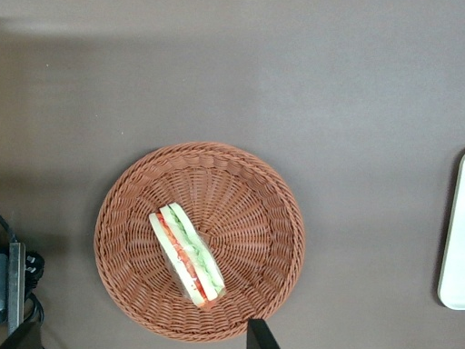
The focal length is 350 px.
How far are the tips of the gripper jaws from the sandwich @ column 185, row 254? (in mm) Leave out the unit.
293
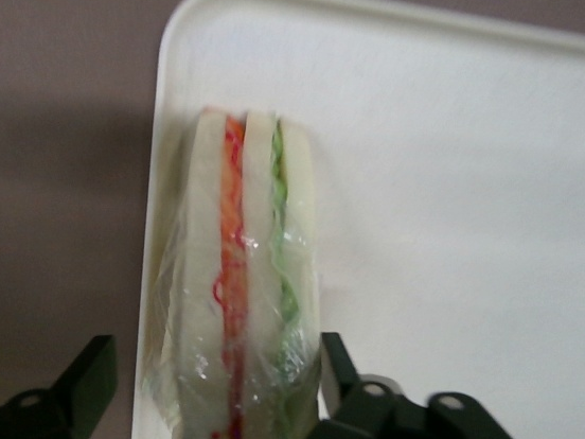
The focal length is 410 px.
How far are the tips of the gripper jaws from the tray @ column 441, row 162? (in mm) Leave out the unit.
120
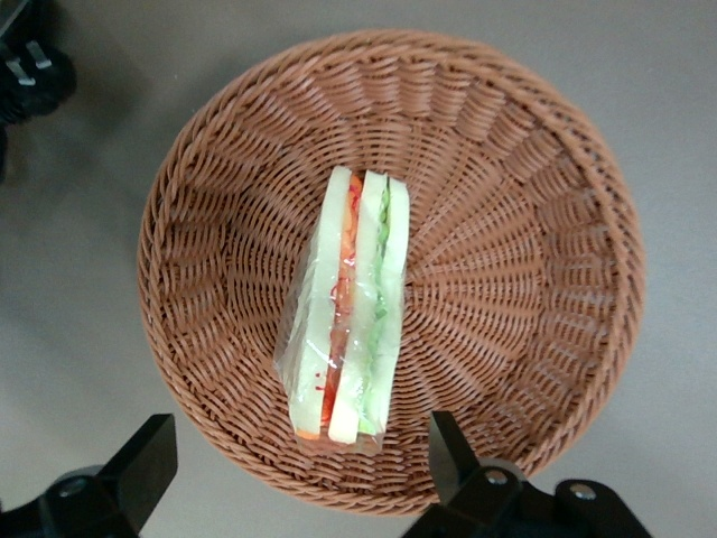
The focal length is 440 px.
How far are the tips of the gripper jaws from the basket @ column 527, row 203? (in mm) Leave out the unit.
185
